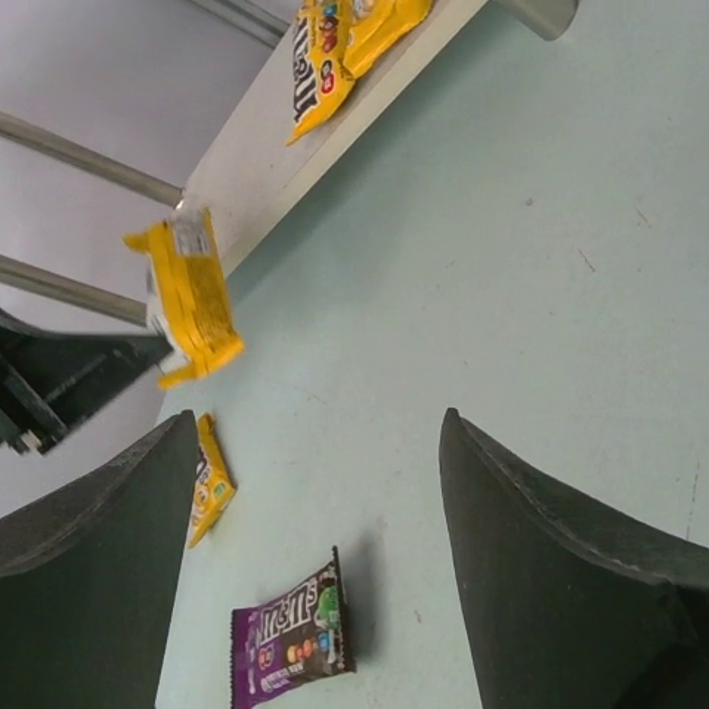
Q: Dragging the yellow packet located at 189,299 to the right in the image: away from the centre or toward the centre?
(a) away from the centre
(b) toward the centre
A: b
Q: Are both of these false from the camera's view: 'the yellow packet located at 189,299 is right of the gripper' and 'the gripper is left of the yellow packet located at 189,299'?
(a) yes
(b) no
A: a
